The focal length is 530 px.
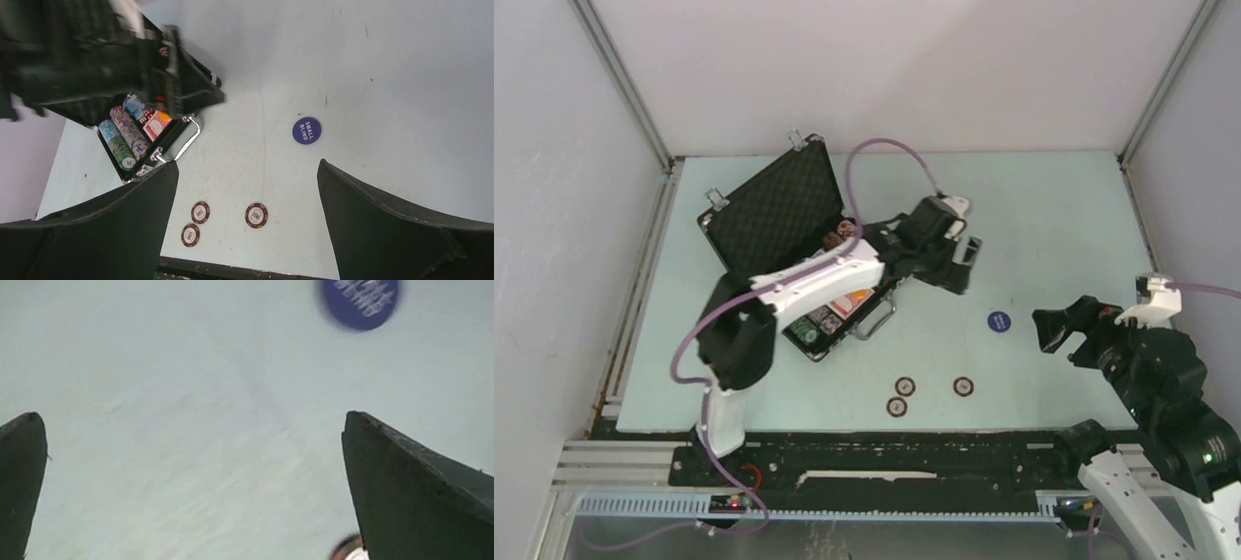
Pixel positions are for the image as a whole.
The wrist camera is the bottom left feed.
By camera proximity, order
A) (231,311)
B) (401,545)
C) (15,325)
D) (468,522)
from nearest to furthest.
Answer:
(468,522) < (401,545) < (15,325) < (231,311)

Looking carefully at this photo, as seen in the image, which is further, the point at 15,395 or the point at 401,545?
the point at 15,395

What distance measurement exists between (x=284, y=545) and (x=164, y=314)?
0.147 meters

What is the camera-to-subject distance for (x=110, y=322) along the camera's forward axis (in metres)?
0.250

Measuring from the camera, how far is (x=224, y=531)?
29.7cm

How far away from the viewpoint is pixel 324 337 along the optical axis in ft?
0.939

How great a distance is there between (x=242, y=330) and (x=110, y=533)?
0.126 m

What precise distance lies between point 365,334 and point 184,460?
12.0cm

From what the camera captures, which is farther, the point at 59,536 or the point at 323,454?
the point at 323,454

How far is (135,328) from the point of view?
25.5 cm

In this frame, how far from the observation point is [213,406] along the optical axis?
0.277 meters

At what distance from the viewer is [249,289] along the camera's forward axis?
267mm

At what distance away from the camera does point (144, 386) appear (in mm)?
264

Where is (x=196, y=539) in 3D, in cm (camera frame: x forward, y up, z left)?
(29.3, -6.4, 2.8)

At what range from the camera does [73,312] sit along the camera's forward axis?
24.4 cm

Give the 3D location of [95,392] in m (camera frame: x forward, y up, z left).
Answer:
(0.257, 0.013, 0.075)

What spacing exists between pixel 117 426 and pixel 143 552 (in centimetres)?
7.0
